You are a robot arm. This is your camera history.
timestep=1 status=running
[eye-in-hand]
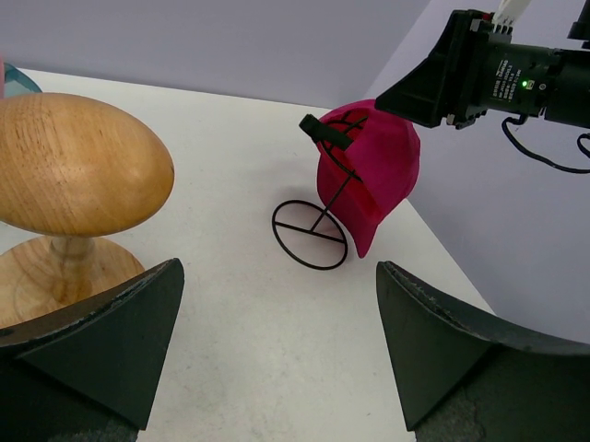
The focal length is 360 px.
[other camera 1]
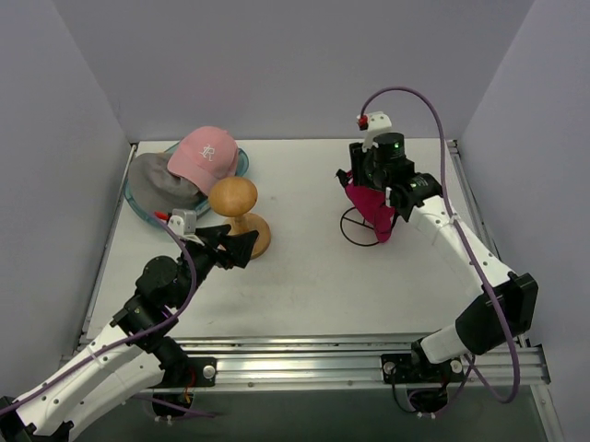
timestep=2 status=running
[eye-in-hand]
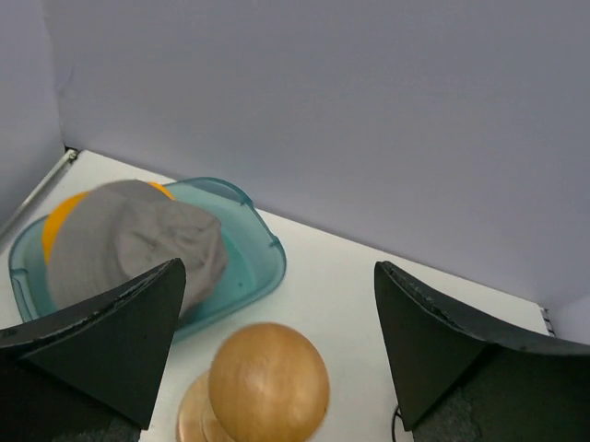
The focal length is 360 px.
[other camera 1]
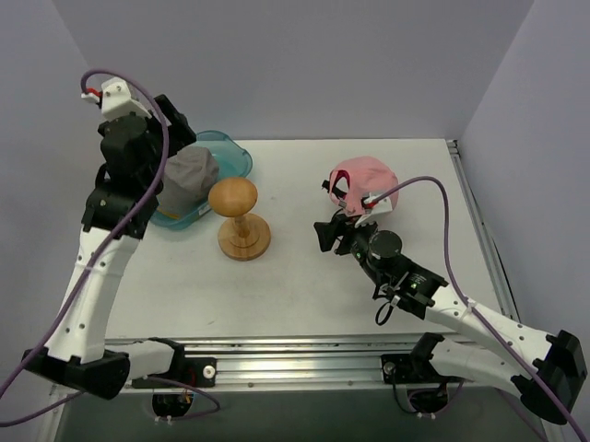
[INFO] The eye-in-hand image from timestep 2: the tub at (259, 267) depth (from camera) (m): 0.643
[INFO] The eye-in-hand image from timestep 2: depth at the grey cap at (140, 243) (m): 0.431
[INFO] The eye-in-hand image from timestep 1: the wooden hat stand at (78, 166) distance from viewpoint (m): 0.206
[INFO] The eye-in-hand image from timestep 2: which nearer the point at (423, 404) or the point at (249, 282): point at (423, 404)
